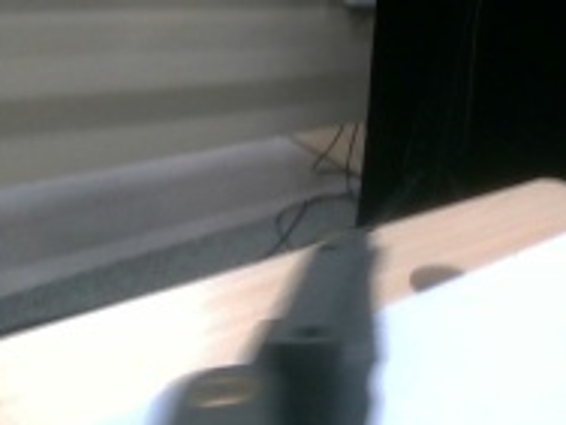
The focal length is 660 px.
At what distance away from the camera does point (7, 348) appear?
0.366m

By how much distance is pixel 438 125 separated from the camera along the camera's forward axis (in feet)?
4.908

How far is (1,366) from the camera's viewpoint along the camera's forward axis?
350 millimetres

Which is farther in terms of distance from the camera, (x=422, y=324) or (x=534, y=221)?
(x=534, y=221)

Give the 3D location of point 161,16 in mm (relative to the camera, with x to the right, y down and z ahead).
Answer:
(-245, -410, 1476)

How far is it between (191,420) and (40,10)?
54.69 inches

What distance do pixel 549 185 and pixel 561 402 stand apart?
34.7cm

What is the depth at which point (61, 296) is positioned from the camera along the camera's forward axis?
5.075 feet

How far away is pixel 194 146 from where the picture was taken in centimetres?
166.7

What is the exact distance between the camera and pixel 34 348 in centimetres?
36.4

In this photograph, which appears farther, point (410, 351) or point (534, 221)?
point (534, 221)

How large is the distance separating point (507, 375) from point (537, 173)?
4.086 feet

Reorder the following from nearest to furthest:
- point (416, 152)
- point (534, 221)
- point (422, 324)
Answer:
point (422, 324)
point (534, 221)
point (416, 152)

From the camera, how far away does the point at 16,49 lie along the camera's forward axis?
133.6 cm

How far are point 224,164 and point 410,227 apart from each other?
1.561 meters

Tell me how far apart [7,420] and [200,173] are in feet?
5.586

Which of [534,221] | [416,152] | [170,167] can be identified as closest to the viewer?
[534,221]

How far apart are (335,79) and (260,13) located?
323 millimetres

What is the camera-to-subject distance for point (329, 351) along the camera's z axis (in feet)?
0.250

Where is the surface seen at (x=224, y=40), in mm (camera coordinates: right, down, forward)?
(-126, -396, 1592)

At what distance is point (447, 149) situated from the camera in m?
1.524

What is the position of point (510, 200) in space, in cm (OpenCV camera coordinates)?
(20.6, -1.2, 57.0)
